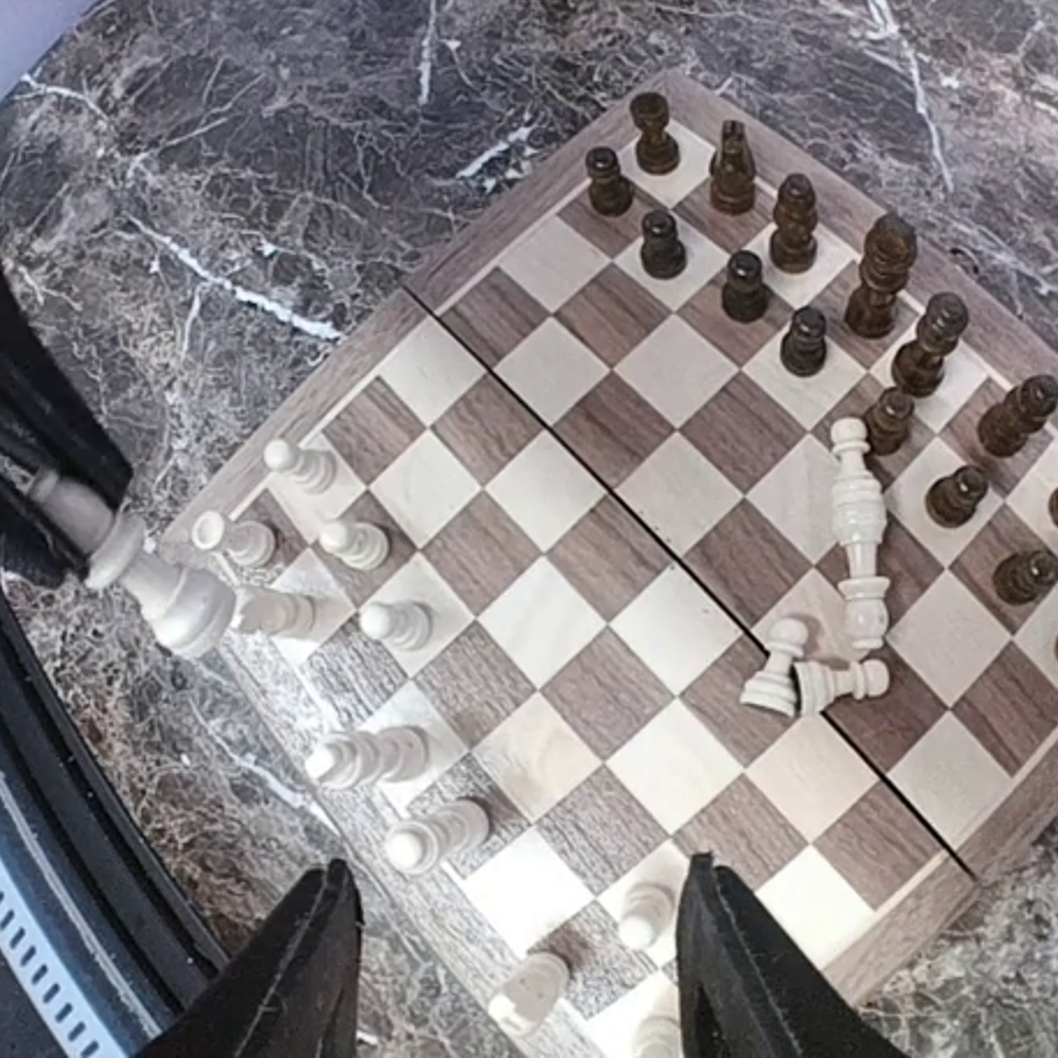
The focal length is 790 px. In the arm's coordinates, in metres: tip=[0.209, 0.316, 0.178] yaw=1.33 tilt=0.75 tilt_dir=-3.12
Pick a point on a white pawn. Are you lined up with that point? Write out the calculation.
White pawn: at (422, 839)
Where the gripper would land if lowered vertically: (631, 799)
Offset right in the image ≈ -0.050 m
Offset up in the image ≈ -0.007 m
Image right, in the arm's axes = (cos(yaw), sin(yaw)) = (cos(1.33), sin(1.33)) = (0.238, 0.971)
Image up, in the arm's axes = (-sin(yaw), cos(yaw)) = (-0.971, 0.238)
Move = offset right × image right + offset up × image up = -0.050 × (0.238, 0.971) + (-0.007) × (-0.971, 0.238) = (-0.005, -0.050) m
Target = tip + move = (0.209, 0.316) + (-0.005, -0.050) = (0.204, 0.266) m
Length of the move = √((-0.005)² + (-0.050)²) = 0.050 m
Lined up (within 0.02 m)? 0.050 ≥ 0.02, so no
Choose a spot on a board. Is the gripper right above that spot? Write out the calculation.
Board: at (591, 457)
Where the gripper would land if lowered vertically: (631, 799)
Offset right in the image ≈ -0.010 m
Offset up in the image ≈ 0.108 m
Image right, in the arm's axes = (cos(yaw), sin(yaw)) = (cos(1.33), sin(1.33)) = (0.238, 0.971)
Image up, in the arm's axes = (-sin(yaw), cos(yaw)) = (-0.971, 0.238)
Move = offset right × image right + offset up × image up = -0.010 × (0.238, 0.971) + 0.108 × (-0.971, 0.238) = (-0.107, 0.016) m
Target = tip + move = (0.209, 0.316) + (-0.107, 0.016) = (0.102, 0.332) m
Length of the move = √((-0.107)² + 0.016²) = 0.108 m
Lined up (within 0.02 m)? 0.108 ≥ 0.02, so no
